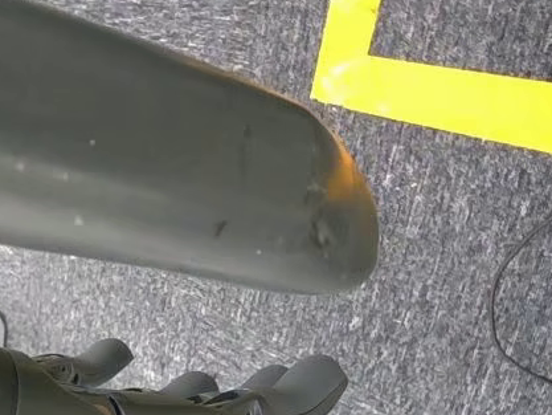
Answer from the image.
Operator: Tell me the distance from the camera to the spot at <539, 297>.
Robot: About 53.5 centimetres
Operator: Is the gap between the camera and the spot at <499, 375> smaller than 89 centimetres? True or false?
Robot: True
Operator: Tell me how far into the scene the spot at <519, 385> sits, measured from the camera.
Robot: About 54.6 centimetres
Operator: How far is the spot at <519, 385> located from the spot at <527, 17>?
Robot: About 32.3 centimetres
